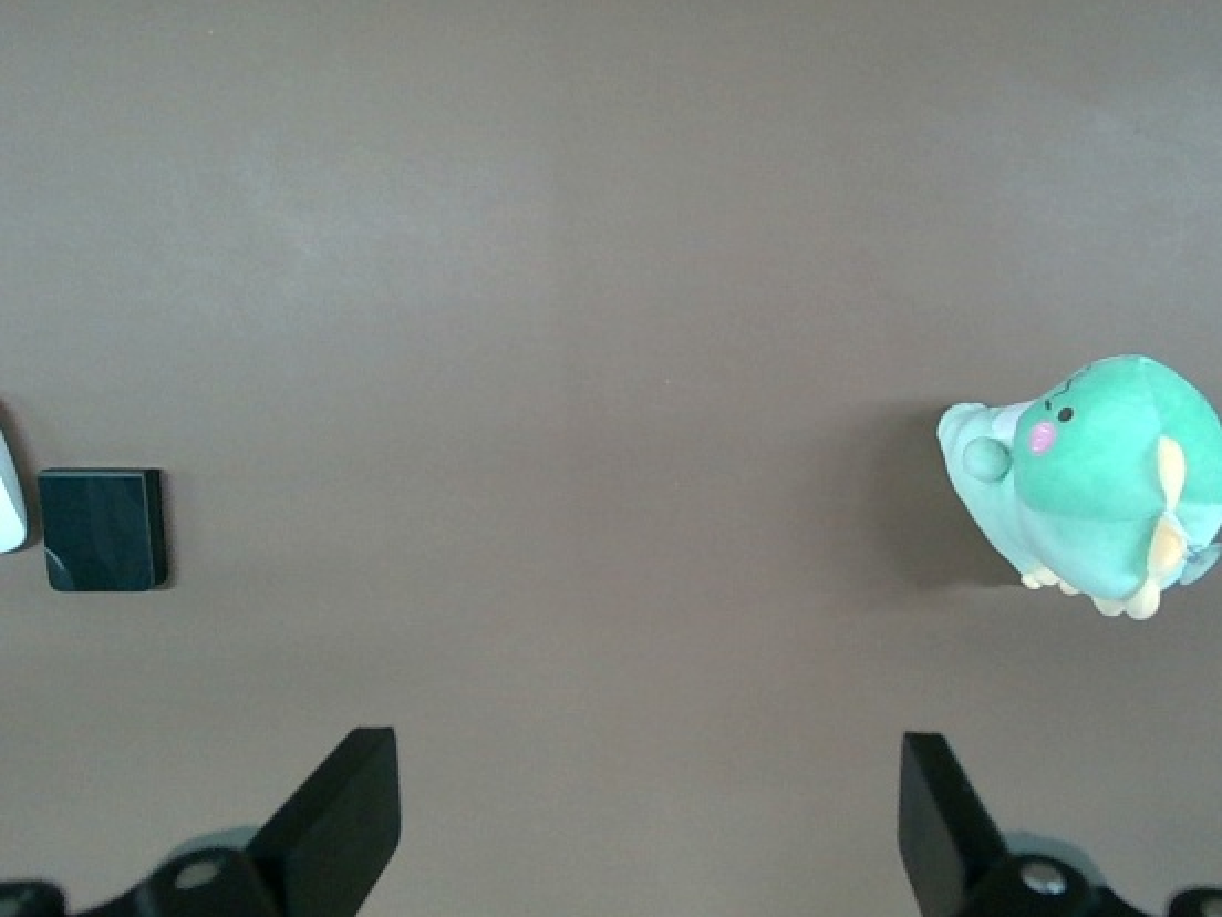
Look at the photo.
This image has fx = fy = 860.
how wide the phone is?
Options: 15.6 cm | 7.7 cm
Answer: 7.7 cm
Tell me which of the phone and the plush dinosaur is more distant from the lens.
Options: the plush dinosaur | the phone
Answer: the phone
